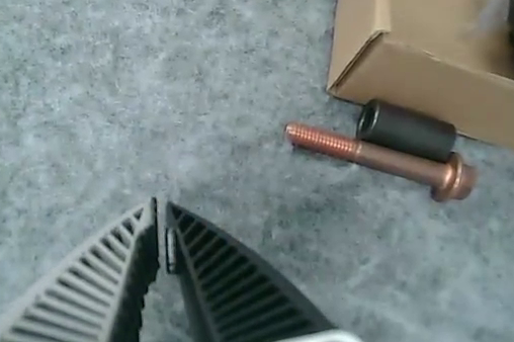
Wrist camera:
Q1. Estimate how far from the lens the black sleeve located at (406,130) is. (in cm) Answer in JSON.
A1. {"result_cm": 18.9}

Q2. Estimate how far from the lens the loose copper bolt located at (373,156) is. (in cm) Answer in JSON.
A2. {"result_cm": 19.0}

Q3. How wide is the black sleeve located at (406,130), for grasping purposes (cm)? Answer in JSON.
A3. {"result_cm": 1.8}

